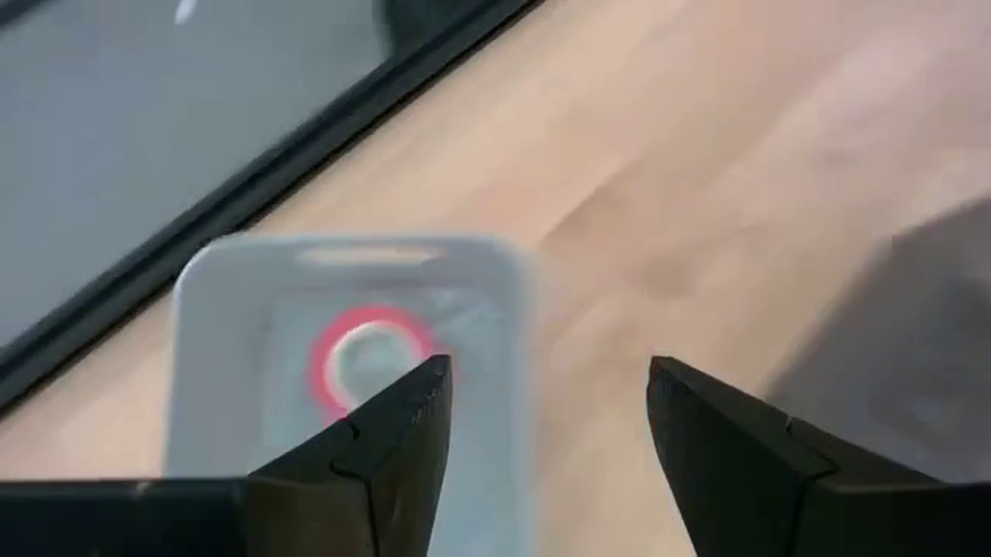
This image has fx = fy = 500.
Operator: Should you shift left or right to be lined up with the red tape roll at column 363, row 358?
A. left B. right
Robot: A
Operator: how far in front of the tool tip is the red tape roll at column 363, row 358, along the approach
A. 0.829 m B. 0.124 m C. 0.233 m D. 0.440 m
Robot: B
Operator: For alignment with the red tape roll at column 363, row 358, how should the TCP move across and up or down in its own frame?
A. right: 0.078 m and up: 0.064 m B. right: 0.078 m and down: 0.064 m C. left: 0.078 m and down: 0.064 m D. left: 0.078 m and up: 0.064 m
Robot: C
